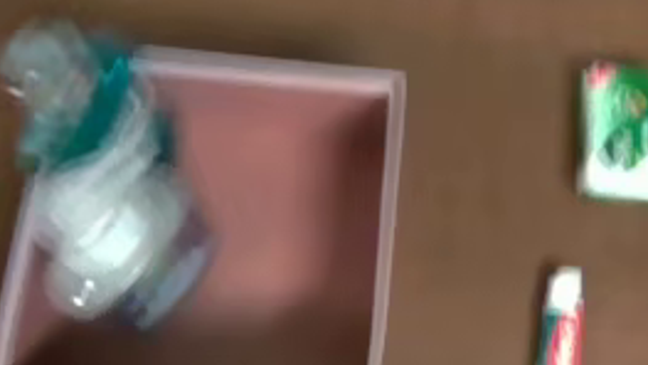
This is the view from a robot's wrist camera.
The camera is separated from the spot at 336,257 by 524mm.
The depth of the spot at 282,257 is 526mm.
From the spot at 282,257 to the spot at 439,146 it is 130mm.
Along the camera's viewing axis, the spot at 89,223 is 370mm out.
